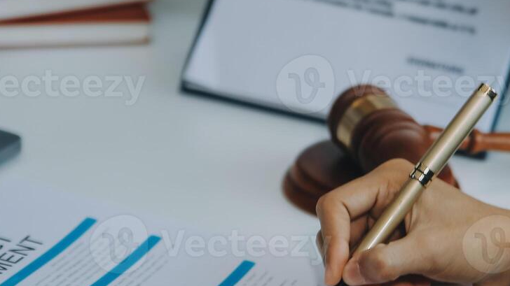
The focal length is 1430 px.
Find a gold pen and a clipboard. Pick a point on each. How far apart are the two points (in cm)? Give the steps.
Gold pen: at (417, 182), depth ≈ 69.7 cm
Clipboard: at (287, 112), depth ≈ 89.3 cm
Difference in the image plane ≈ 9.2 cm
Depth difference = 89.3 − 69.7 = 19.6 cm
Distance = √(difference in the image plane² + depth difference²) = √(9.2² + 19.6²) = 21.7 cm
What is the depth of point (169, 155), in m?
0.833
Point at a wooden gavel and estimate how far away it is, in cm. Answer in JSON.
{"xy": [410, 140], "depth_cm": 74.9}
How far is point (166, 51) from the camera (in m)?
0.973
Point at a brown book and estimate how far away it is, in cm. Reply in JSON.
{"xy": [14, 32], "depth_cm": 94.9}
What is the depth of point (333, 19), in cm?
89.7
